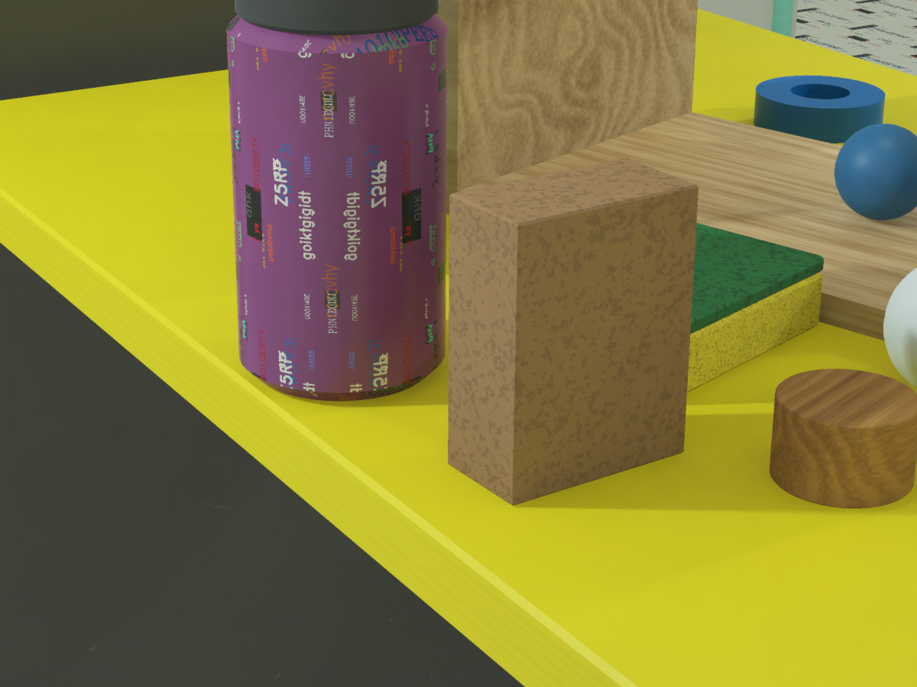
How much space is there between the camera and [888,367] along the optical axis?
754 mm

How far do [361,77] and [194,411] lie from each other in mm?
641

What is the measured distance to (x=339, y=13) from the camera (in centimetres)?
66.4

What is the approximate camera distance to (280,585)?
53.72 inches

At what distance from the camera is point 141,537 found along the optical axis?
1.292 meters

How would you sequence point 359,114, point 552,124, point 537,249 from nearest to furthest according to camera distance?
point 537,249, point 359,114, point 552,124

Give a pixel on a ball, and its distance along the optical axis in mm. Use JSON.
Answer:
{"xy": [879, 172], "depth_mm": 853}

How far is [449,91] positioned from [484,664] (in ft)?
2.274

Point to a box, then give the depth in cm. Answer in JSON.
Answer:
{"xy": [568, 326], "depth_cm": 63.1}

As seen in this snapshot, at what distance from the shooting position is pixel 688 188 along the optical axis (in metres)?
0.642

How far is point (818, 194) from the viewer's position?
0.913m

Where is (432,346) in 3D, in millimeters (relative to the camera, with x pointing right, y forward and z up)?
(-10, 729, -1)

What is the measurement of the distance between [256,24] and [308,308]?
10.2 cm

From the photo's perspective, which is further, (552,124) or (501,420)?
(552,124)

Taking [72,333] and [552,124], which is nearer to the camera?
[552,124]

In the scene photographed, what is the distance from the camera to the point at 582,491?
654 mm

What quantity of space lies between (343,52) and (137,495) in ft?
2.188

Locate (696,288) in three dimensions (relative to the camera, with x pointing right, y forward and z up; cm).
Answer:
(9.1, 74.7, 2.1)

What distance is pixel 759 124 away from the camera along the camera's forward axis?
41.61 inches
